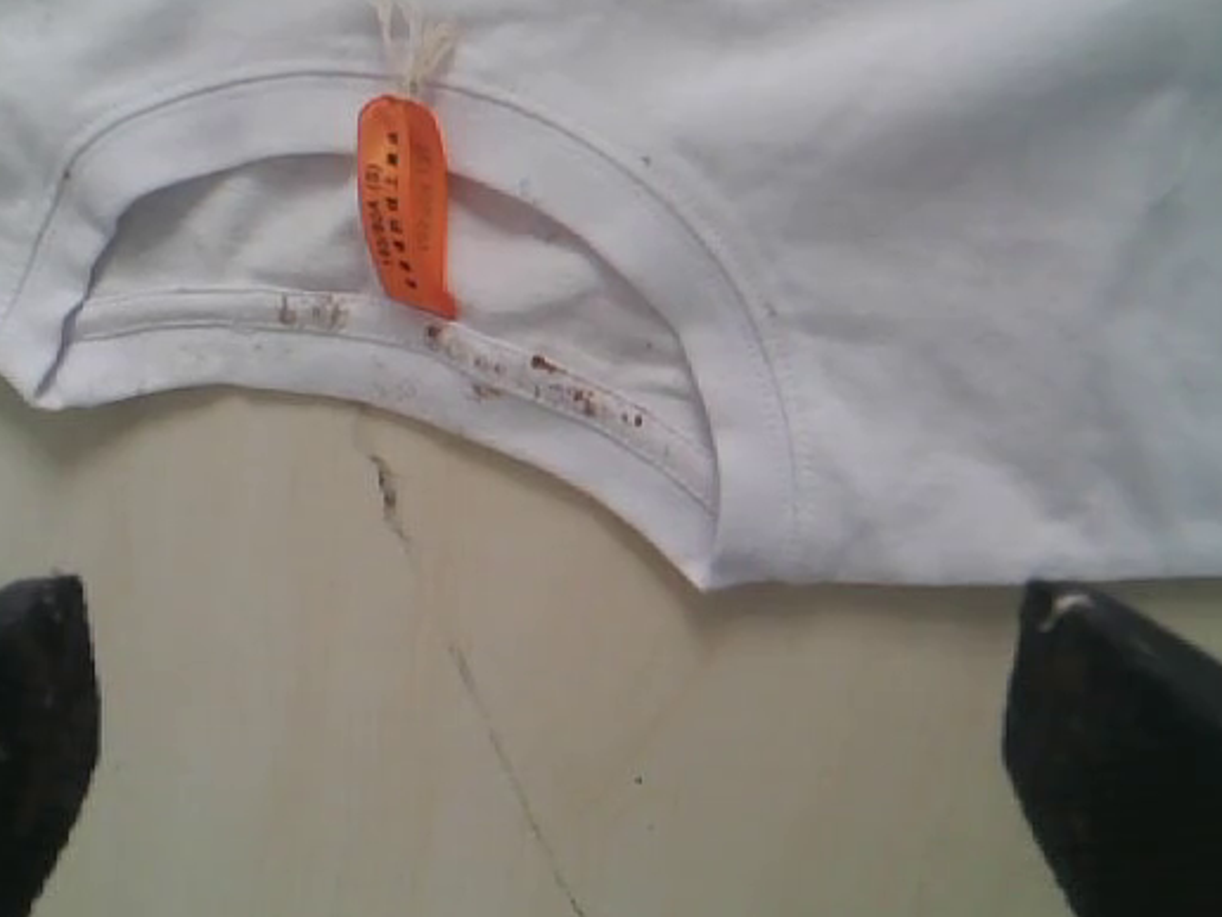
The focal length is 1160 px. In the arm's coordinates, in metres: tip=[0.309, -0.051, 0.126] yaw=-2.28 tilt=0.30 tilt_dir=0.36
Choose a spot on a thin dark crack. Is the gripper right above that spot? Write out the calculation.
Thin dark crack: pixel (460, 659)
Going straight down, the gripper lands at: (722, 366)
Offset right in the picture ≈ -0.061 m
Offset up in the picture ≈ -0.078 m
Picture right, in the arm's axes = (cos(yaw), sin(yaw)) = (cos(-2.28), sin(-2.28)) = (-0.651, -0.759)
Picture up, in the arm's axes = (-sin(yaw), cos(yaw)) = (0.759, -0.651)
Move = offset right × picture right + offset up × picture up = -0.061 × (-0.651, -0.759) + (-0.078) × (0.759, -0.651) = (-0.019, 0.097) m
Goal = tip + move = (0.309, -0.051) + (-0.019, 0.097) = (0.290, 0.046) m
Length of the move = √((-0.019)² + 0.097²) = 0.099 m
Lined up (within 0.02 m)? 0.099 ≥ 0.02, so no
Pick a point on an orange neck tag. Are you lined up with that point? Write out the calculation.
Orange neck tag: pixel (401, 150)
Going straight down, the gripper lands at: (722, 366)
Offset right in the picture ≈ -0.069 m
Offset up in the picture ≈ 0.045 m
Picture right, in the arm's axes = (cos(yaw), sin(yaw)) = (cos(-2.28), sin(-2.28)) = (-0.651, -0.759)
Picture up, in the arm's axes = (-sin(yaw), cos(yaw)) = (0.759, -0.651)
Move = offset right × picture right + offset up × picture up = -0.069 × (-0.651, -0.759) + 0.045 × (0.759, -0.651) = (0.079, 0.023) m
Goal = tip + move = (0.309, -0.051) + (0.079, 0.023) = (0.388, -0.028) m
Length of the move = √(0.079² + 0.023²) = 0.082 m
Lined up (within 0.02 m)? 0.082 ≥ 0.02, so no
